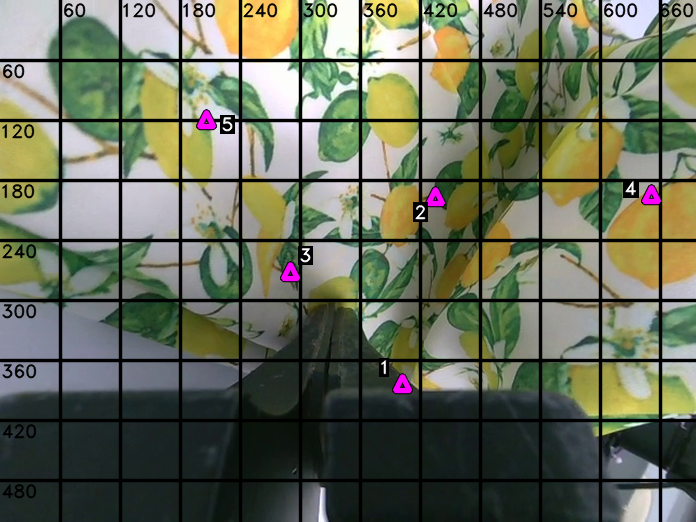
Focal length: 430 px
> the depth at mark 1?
The depth is 3.2 in.
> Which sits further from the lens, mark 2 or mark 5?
Probably mark 2.
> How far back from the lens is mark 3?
Approximately 4.9 in.
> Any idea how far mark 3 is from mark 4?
Roughly 3.6 in in a straight line.
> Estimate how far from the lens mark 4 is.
Around 3.7 in.
